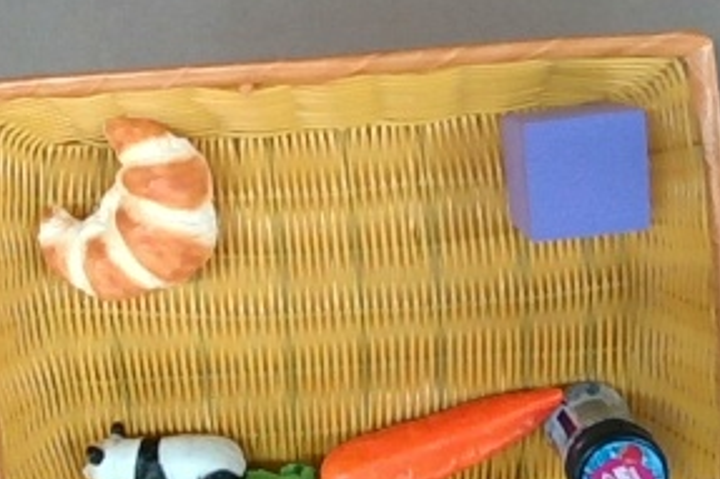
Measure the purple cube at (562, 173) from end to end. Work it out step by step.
Actual size: about 7.2 cm
Edges: (505, 178), (647, 166)
Apparent size = sqrt((647 - 505)^2 + (178 - 166)^2) = 143 px
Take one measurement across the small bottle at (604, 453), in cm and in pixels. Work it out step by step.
Actual size: about 4.2 cm
Edges: (571, 478), (639, 427)
Apparent size = sqrt((639 - 571)^2 + (478 - 427)^2) = 85 px
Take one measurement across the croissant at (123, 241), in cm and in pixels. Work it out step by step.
Actual size: about 9.6 cm
Edges: (89, 295), (188, 144)
Apparent size = sqrt((188 - 89)^2 + (295 - 144)^2) = 181 px
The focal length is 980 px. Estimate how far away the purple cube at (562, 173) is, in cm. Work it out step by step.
Distance from the camera = focal length * actual size / apparent size = 980 * 7.2 / 143 = 49.3 cm
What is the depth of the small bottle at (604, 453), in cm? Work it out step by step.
Distance from the camera = focal length * actual size / apparent size = 980 * 4.2 / 85 = 48.4 cm
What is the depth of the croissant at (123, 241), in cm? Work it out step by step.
Distance from the camera = focal length * actual size / apparent size = 980 * 9.6 / 181 = 52.0 cm
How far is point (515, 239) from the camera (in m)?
0.549
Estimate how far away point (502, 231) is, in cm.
54.9
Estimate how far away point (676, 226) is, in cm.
51.1
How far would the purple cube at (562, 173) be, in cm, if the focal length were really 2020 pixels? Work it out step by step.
Distance from the camera = focal length * actual size / apparent size = 2020 * 7.2 / 143 = 101.7 cm
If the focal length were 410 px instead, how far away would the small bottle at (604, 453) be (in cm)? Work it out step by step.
Distance from the camera = focal length * actual size / apparent size = 410 * 4.2 / 85 = 20.3 cm
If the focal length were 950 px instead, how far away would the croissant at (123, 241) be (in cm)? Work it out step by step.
Distance from the camera = focal length * actual size / apparent size = 950 * 9.6 / 181 = 50.4 cm
